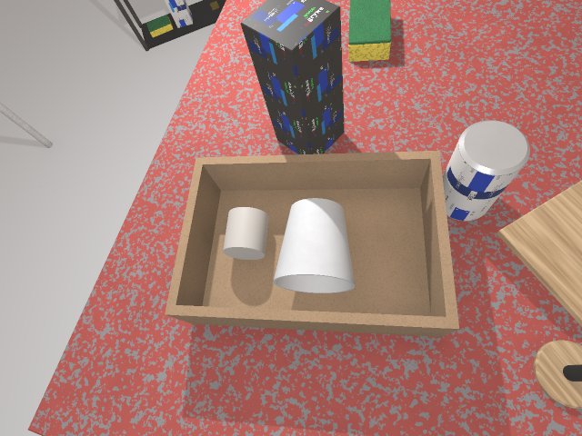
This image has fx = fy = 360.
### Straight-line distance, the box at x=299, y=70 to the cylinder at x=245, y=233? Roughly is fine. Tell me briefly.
Around 194 millimetres, point to point.

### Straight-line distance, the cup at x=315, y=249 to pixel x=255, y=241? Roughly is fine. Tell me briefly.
Around 91 millimetres, point to point.

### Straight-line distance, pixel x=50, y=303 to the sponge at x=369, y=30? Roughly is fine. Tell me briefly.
Around 1329 millimetres, point to point.

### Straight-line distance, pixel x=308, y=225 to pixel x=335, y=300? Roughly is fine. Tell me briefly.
Around 108 millimetres, point to point.

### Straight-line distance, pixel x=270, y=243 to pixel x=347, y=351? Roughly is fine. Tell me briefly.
Around 166 millimetres, point to point.

